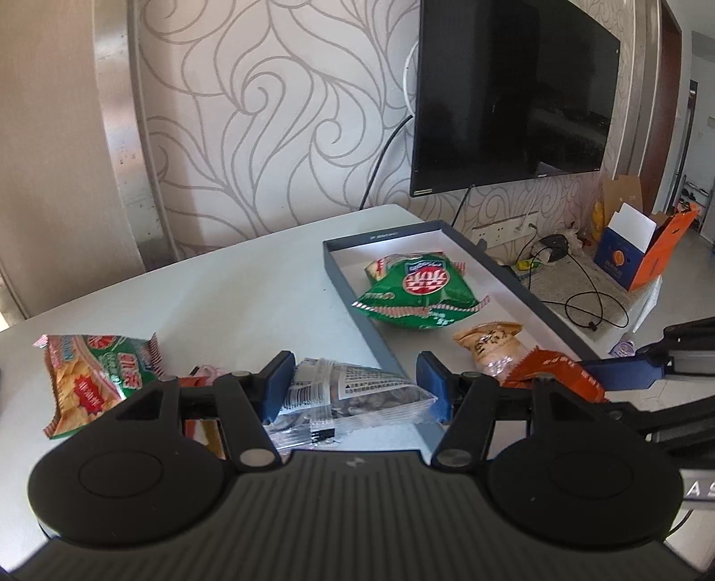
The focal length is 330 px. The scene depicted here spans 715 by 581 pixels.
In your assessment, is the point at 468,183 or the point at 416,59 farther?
the point at 468,183

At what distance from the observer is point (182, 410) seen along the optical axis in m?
0.08

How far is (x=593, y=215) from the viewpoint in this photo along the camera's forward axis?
1.23m

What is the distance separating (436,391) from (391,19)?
637 millimetres

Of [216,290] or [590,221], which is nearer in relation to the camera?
[216,290]

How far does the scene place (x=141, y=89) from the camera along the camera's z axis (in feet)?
1.19

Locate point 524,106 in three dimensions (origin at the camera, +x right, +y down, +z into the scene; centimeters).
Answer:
(39.4, -40.6, 63.2)

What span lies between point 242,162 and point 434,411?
522mm

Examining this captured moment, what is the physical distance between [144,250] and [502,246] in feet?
3.23

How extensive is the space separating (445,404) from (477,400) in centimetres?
2.7

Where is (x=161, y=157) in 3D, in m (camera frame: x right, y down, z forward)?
(-0.313, -0.196, 0.445)

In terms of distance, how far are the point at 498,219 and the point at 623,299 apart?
1.979 feet

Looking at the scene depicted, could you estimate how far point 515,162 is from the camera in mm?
720

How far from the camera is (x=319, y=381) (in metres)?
0.13

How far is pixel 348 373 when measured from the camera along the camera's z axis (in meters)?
0.13

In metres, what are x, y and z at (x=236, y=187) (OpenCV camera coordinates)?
(-0.208, -0.160, 0.540)

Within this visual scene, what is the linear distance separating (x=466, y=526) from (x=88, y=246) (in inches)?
22.87

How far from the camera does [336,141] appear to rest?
580mm

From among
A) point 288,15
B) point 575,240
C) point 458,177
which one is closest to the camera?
point 288,15

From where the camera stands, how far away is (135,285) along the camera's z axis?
0.39 m

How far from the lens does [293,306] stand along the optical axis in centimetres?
35.9

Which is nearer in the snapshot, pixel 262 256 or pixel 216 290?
pixel 216 290

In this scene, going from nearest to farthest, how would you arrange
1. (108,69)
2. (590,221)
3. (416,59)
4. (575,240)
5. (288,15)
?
(108,69), (288,15), (416,59), (575,240), (590,221)
